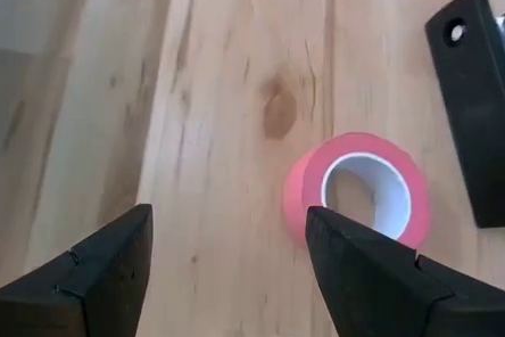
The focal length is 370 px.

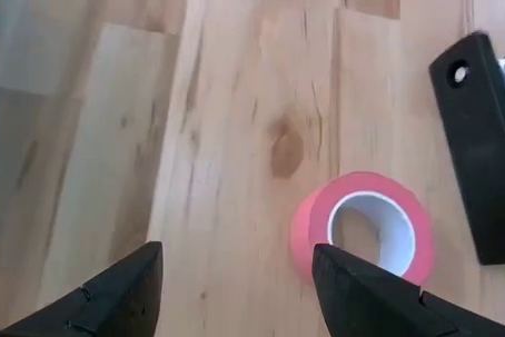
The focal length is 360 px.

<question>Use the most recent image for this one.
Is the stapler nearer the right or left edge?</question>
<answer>right</answer>
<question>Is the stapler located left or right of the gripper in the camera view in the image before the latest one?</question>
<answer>right</answer>
